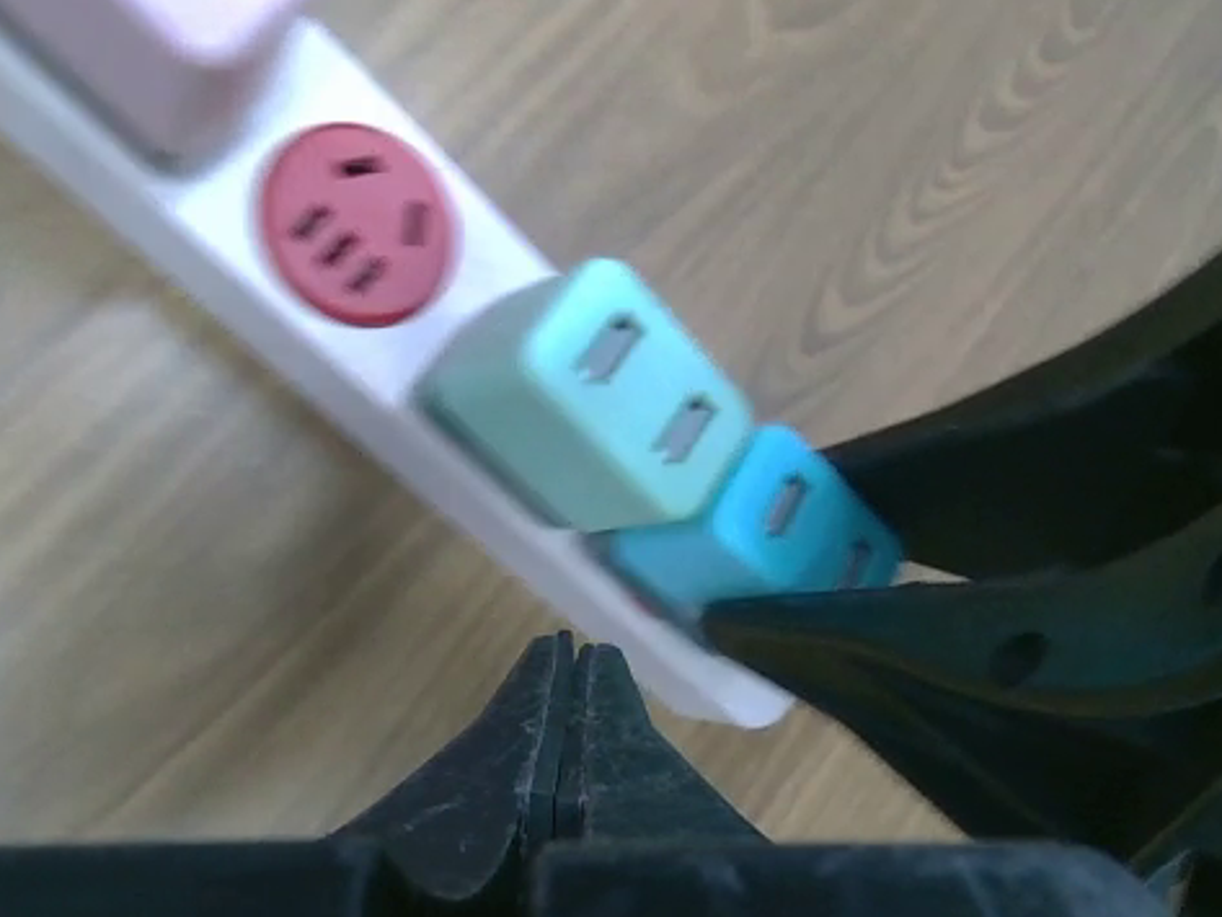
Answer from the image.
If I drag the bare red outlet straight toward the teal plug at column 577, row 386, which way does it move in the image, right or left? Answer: right
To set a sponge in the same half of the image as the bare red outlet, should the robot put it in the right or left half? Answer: left
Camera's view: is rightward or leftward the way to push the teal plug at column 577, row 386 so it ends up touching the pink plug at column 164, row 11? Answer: leftward
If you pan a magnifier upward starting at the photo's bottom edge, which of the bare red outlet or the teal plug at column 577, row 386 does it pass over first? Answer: the teal plug
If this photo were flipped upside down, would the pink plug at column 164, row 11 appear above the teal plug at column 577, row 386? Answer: no
